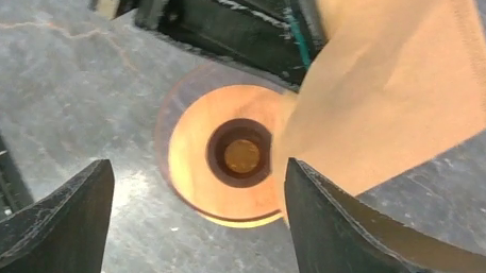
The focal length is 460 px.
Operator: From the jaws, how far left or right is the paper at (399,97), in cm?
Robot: 7.3 cm right
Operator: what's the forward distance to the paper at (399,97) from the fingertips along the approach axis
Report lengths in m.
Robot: 0.029 m
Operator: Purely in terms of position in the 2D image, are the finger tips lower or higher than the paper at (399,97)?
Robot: lower
